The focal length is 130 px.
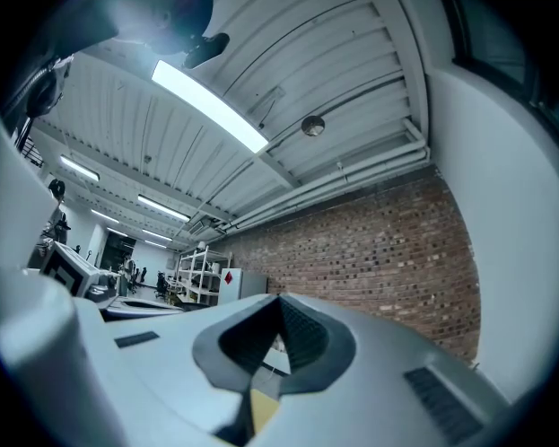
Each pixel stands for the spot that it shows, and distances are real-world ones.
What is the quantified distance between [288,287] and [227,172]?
190.9cm

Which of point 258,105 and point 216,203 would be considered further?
point 216,203

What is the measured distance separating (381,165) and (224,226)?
2.92 meters

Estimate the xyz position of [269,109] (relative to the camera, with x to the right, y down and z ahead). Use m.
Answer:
(-0.096, -1.108, 1.094)

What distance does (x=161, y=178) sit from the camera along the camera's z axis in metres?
1.93

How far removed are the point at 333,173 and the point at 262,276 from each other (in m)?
1.71

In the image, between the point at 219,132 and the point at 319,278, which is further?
the point at 319,278

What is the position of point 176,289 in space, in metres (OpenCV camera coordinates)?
(-3.501, 2.234, 3.667)

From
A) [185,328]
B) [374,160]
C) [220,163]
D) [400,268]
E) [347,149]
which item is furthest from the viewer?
[220,163]

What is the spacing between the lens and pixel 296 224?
2098 millimetres

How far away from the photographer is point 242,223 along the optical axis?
2.66 metres

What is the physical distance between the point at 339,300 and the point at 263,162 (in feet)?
5.88

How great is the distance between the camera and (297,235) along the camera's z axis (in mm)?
2007

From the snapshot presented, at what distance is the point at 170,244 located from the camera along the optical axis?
419.7 cm

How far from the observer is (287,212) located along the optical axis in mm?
2239

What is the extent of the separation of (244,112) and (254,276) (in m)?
2.01

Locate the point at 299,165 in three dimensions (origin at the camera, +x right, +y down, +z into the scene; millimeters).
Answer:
(273, -802, 1780)

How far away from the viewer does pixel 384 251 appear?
117.5 cm

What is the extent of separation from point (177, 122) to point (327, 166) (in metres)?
1.99

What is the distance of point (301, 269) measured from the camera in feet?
5.77

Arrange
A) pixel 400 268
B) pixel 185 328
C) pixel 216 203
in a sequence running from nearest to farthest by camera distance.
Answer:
pixel 185 328 → pixel 400 268 → pixel 216 203

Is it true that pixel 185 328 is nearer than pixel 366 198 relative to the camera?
Yes

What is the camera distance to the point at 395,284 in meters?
1.00
